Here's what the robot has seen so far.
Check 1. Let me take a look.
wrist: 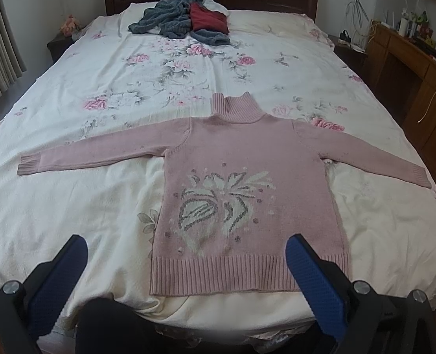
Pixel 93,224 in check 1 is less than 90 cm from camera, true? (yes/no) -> yes
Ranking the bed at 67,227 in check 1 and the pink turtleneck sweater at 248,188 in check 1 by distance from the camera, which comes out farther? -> pink turtleneck sweater
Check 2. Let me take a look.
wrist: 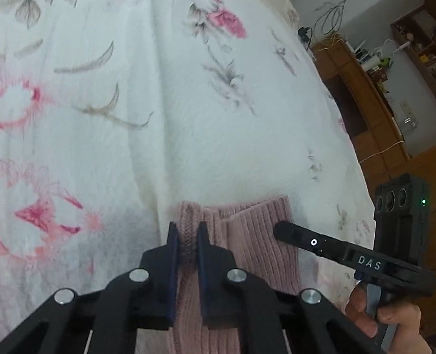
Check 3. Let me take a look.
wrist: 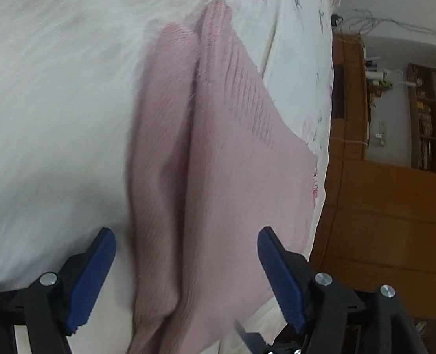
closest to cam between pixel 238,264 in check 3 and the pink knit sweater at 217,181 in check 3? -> pink knit sweater at 217,181 in check 3
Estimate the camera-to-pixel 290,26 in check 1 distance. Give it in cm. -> 144.3
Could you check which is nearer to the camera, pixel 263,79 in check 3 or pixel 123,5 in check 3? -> pixel 123,5 in check 3
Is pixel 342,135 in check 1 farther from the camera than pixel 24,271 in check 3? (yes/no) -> yes
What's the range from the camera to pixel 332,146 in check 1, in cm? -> 69.7
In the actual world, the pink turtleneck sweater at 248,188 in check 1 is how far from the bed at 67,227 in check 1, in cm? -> 43.3
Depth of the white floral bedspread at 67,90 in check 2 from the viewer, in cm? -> 13.1
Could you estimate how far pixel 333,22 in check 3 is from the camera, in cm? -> 142.8
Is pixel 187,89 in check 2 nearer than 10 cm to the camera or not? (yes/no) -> no
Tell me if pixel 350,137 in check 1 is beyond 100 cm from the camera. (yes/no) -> no
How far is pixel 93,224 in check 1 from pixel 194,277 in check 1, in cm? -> 24.6
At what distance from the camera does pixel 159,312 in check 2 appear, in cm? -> 6.5
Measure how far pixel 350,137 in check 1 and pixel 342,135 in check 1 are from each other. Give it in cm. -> 2.8
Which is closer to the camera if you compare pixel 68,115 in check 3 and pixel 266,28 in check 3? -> pixel 68,115 in check 3
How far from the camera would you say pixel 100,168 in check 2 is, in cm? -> 13.4
